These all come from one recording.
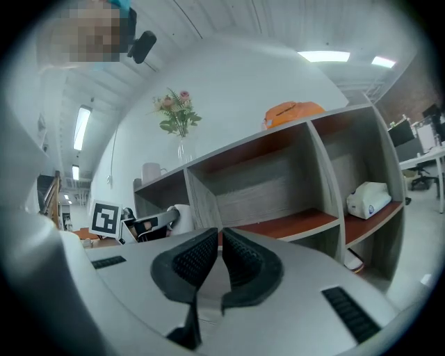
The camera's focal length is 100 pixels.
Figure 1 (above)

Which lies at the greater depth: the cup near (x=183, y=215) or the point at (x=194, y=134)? point at (x=194, y=134)
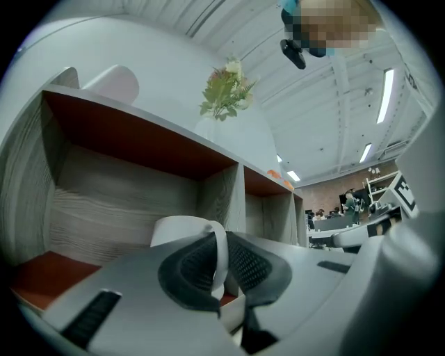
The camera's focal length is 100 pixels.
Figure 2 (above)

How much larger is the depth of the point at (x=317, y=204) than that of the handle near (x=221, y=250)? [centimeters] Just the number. 390.7
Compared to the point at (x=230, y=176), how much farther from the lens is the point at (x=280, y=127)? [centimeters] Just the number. 185.9
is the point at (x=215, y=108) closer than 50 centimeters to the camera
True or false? True.
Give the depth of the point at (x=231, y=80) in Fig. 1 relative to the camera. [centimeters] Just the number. 41.8
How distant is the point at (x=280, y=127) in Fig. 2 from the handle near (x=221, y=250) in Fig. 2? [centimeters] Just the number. 261.5
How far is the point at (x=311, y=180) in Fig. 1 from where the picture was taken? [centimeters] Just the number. 23.7
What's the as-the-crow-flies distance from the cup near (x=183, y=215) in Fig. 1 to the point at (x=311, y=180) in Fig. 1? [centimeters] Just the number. 35.1
